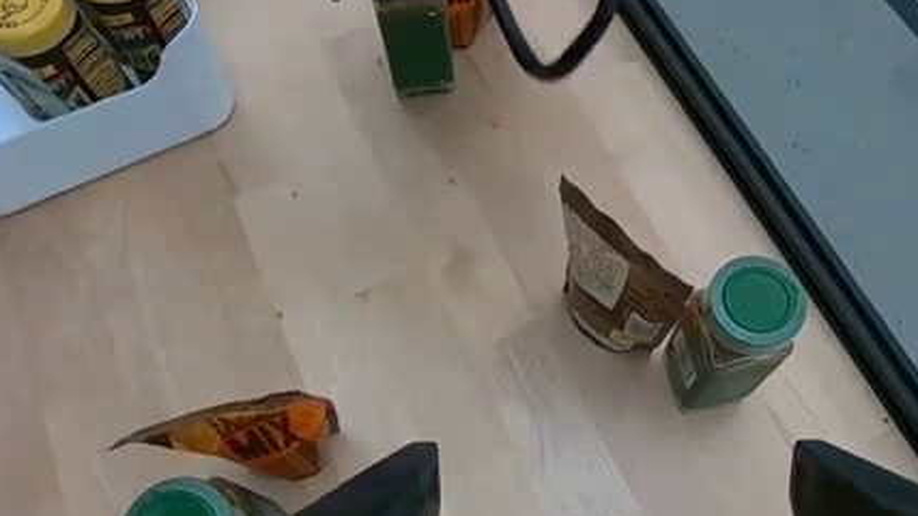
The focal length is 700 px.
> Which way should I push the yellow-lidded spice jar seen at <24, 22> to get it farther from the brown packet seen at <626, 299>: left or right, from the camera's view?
left
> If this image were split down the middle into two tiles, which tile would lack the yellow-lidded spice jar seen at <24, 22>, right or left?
right
